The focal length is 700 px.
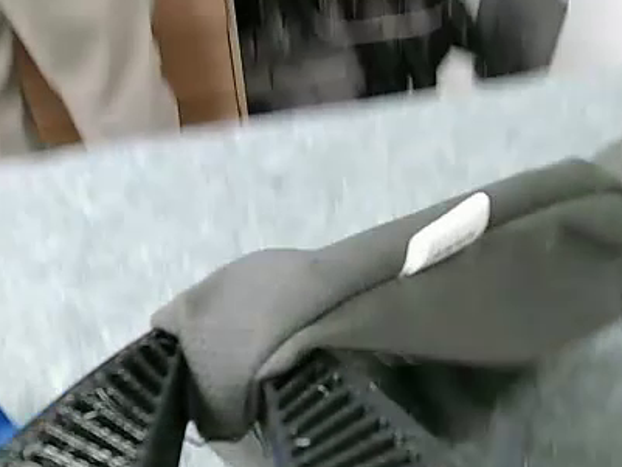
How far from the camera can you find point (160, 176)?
483 mm

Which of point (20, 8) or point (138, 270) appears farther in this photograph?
point (20, 8)

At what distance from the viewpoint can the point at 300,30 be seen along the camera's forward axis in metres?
1.505

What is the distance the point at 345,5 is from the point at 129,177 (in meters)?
1.084

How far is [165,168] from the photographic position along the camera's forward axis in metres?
0.487

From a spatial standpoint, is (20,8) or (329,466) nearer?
(329,466)

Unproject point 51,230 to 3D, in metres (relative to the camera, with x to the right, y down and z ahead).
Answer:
(-0.172, -0.002, 0.459)

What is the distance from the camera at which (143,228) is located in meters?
0.452

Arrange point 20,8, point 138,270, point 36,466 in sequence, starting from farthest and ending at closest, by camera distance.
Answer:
point 20,8, point 138,270, point 36,466

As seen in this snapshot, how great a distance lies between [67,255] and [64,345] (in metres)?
0.068

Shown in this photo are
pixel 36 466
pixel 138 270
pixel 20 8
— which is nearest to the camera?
pixel 36 466

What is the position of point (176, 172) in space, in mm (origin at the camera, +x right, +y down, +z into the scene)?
(-94, -42, 482)

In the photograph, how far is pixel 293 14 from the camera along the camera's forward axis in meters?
1.503

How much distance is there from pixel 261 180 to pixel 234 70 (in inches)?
25.93

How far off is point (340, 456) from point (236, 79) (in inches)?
41.10

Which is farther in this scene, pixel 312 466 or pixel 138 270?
pixel 138 270

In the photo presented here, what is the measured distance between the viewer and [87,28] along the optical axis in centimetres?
75.6

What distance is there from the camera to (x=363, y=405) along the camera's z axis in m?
0.102

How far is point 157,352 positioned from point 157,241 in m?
0.337

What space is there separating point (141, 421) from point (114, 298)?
33.3 cm

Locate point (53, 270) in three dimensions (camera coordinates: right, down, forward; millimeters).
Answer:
(-162, 24, 436)

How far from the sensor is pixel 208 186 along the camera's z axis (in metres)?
0.471

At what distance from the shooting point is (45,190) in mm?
486
